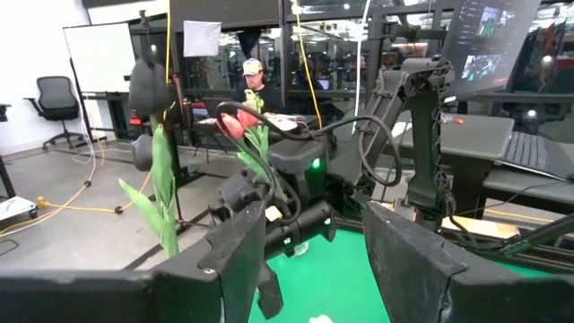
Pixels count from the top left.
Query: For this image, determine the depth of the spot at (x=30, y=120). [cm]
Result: approx. 410.2 cm
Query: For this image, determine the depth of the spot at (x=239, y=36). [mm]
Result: approx. 3354 mm
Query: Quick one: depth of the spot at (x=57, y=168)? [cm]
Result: approx. 356.6 cm
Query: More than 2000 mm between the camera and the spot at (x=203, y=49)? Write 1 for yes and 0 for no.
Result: 1
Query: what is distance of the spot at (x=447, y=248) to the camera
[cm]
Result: approx. 7.1 cm
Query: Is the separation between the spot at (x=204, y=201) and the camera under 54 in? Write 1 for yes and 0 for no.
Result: 0
